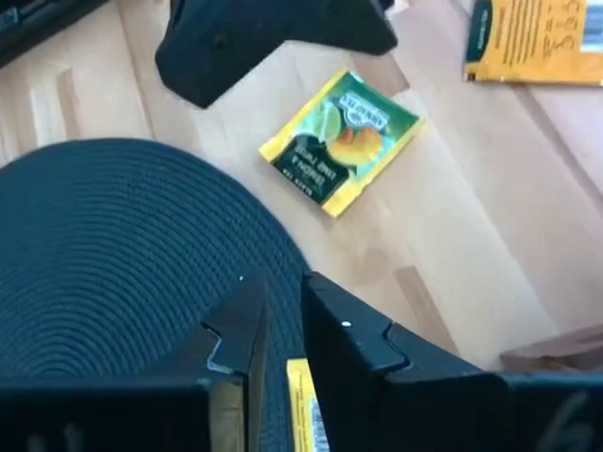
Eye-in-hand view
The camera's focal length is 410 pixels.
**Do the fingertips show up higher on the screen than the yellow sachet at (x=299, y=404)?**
yes

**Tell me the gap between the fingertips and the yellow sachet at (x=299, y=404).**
12.4 centimetres

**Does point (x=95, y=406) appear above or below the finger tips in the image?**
below

